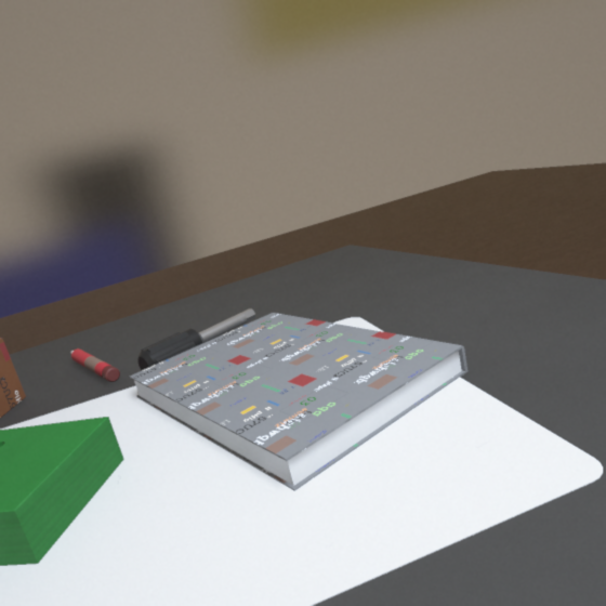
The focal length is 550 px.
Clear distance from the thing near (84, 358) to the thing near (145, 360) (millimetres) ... 22
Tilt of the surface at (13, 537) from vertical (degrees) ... 0
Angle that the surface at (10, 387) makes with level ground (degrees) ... 90
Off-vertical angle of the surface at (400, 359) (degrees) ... 90
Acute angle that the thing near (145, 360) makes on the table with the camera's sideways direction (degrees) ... 46
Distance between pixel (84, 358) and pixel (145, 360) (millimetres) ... 91
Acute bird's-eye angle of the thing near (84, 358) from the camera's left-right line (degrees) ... 51
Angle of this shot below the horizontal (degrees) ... 16
